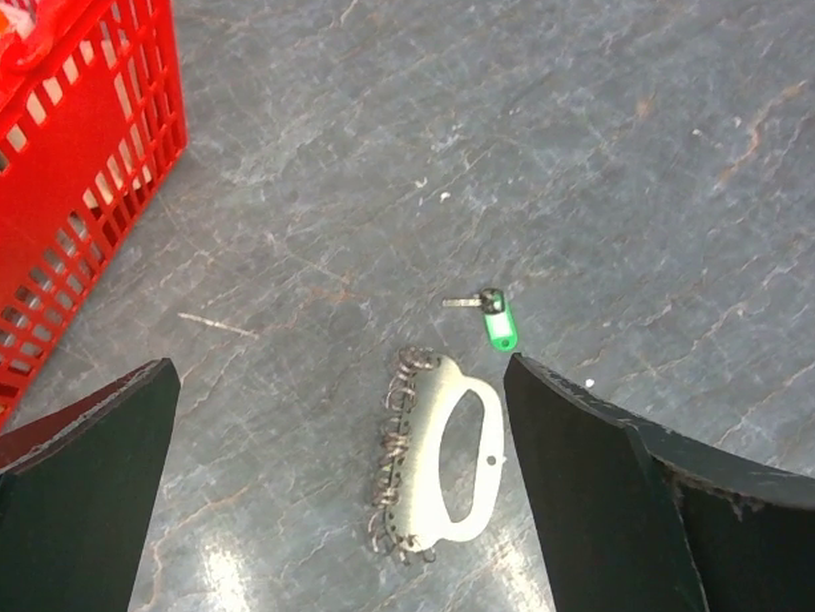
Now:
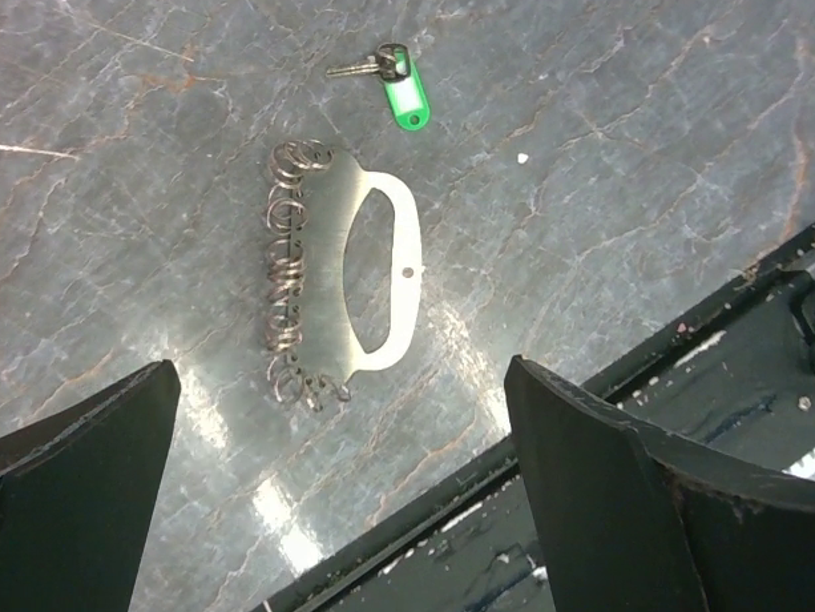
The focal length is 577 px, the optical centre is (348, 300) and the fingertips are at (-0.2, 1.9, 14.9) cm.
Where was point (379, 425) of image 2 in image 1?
[456, 592]
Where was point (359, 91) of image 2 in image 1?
[465, 317]
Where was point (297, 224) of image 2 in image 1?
[408, 408]
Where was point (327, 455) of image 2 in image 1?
out of view
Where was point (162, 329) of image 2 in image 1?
[291, 474]
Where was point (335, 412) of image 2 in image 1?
[419, 572]
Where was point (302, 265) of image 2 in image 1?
[408, 440]
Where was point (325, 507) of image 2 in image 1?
out of view
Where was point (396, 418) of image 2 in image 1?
[471, 588]
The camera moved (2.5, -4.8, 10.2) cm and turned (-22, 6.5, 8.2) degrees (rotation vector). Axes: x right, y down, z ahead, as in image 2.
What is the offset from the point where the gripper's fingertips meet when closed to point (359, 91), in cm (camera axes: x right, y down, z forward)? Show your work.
Same point in image 1: (465, 317)
Lens distortion: small
Corrected for the turn = (465, 317) rotated by (22, -6.5, -8.2) degrees = (388, 75)
Parallax in x = 388 − 359 = 29 px
Pixels from centre = 388 − 348 = 40 px
Depth = (focal length × move right − pixels from centre × move ahead) ÷ parallax = (577 × 2.5 − 40 × 10.2) ÷ 29 = (1442.5 − 408) ÷ 29 = 1034.5 ÷ 29 = 35.7 cm
Right of the camera = (x − centre x) × depth ÷ focal length = (359 − 348) × 35.7 ÷ 577 = 0.7 cm
Down from the camera = (y − centre y) × depth ÷ focal length = (91 − 300) × 35.7 ÷ 577 = -12.9 cm
Offset = (right, down, depth) − fingertips = (0.7, -12.9, 35.7) − (-0.2, 1.9, 14.9) = (0.9, -14.8, 20.8) cm
Between the fingers? no
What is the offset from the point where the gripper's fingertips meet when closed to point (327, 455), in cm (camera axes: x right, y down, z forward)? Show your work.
Same point in image 1: out of view, so can't triangulate
Estimated depth ≈ 36.3 cm
Right of the camera = (x − centre x) × depth ÷ focal length = (327 − 348) × 36.3 ÷ 577 = -1.3 cm
Down from the camera = (y − centre y) × depth ÷ focal length = (455 − 300) × 36.3 ÷ 577 = 9.8 cm
Offset = (right, down, depth) − fingertips = (-1.3, 9.8, 36.3) − (-0.2, 1.9, 14.9) = (-1.1, 7.9, 21.4) cm
Between the fingers? no
